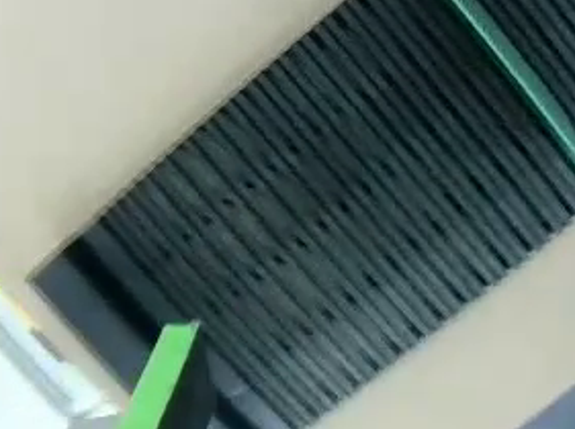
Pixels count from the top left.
### Depth of point (140, 184) from the viewer? No need to be exact.
41 centimeters

### How far away from the viewer does the black ribbed rack at (357, 227) sit? No need to be exact.
40 centimeters

### Depth estimate for point (418, 156), please. No need to be exact.
39 centimeters

### Could you tell me how far apart the black ribbed rack at (357, 227) and point (228, 146) really are? No need to be exact.
8 centimeters

### I'm wondering how far point (418, 156) is from point (222, 321). No need to be exact.
15 centimeters

### How far do you reckon point (140, 184) is from point (299, 48)? No need to be exact.
12 centimeters

### Estimate the camera's range to point (228, 146). No need to be exact.
40 centimeters

### From this vantage point, how far off is point (222, 321)? No need to be exact.
42 centimeters

